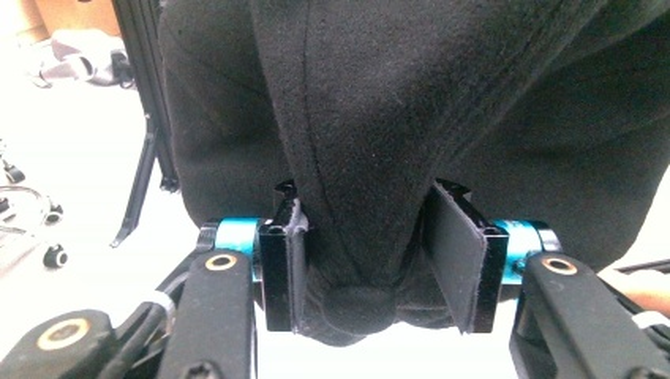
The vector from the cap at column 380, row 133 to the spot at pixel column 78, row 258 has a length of 1310 mm.
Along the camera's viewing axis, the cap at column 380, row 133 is 85 mm out.
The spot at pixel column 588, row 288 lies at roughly 65 mm from the camera.
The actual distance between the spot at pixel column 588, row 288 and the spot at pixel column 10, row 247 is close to 1439 mm.
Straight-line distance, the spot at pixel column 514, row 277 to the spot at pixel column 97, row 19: 2862 mm.
